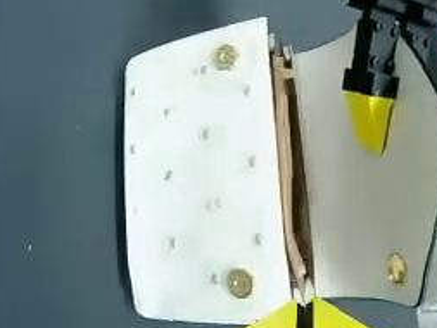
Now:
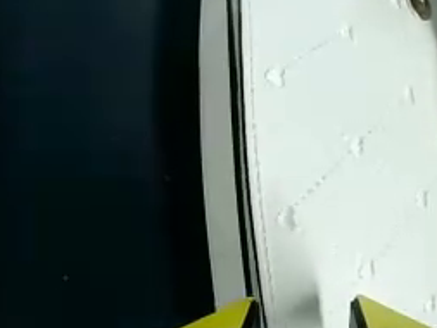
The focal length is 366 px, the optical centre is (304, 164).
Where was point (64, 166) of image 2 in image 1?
[32, 117]
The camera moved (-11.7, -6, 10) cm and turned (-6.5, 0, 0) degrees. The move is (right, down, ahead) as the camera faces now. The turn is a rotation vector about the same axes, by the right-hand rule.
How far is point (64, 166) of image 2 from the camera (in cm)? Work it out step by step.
Match in image 1: (32, 117)
Lens distortion: too large to triangulate
Depth ≈ 11.1 cm
